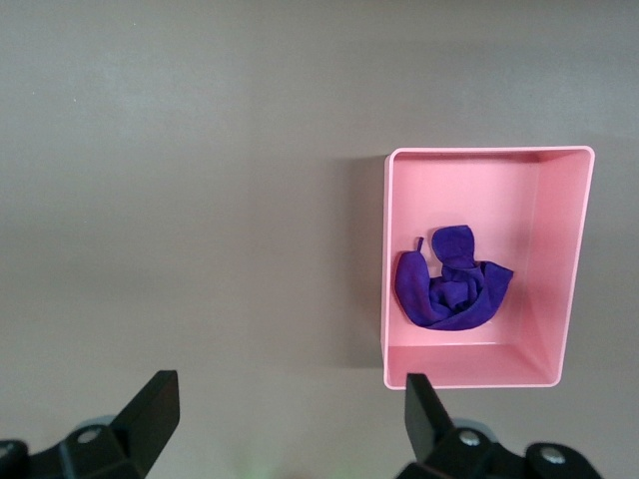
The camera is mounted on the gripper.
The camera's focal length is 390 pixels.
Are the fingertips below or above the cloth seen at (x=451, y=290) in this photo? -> below
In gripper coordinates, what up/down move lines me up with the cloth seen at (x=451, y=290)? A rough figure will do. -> down by 2 in
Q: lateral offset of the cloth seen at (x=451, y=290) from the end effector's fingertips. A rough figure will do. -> right by 8 in
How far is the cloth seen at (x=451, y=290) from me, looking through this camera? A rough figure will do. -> 22 in
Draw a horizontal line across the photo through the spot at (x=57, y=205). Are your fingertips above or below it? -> below
